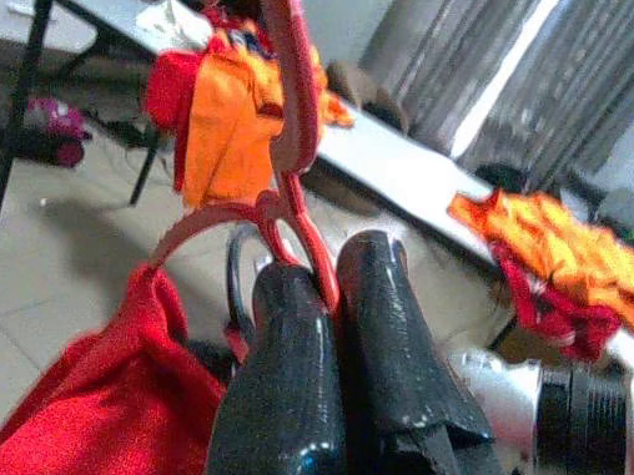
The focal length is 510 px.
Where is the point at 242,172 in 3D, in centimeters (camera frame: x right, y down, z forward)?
(-13.1, -11.3, 88.4)

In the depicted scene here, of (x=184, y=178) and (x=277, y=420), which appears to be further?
(x=184, y=178)

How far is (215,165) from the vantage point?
90.3 centimetres

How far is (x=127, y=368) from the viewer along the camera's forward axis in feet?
0.482

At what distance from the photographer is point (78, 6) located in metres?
0.979

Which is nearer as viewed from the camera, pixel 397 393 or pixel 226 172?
pixel 397 393

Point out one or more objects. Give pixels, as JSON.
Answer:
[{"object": "hanger", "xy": [291, 52]}]

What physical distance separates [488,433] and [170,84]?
3.132 feet

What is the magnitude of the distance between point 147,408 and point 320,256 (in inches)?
3.29

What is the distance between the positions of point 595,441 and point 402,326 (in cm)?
26.5

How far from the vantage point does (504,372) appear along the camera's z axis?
306 mm

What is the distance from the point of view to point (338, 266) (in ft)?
0.300

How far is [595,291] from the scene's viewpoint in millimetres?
813

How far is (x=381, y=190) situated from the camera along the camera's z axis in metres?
0.921

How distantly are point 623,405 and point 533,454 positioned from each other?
0.054 m

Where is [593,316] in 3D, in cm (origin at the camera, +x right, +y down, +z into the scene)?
(42.0, 12.0, 79.6)

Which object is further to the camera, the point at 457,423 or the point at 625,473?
the point at 625,473

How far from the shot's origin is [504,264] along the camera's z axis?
847mm
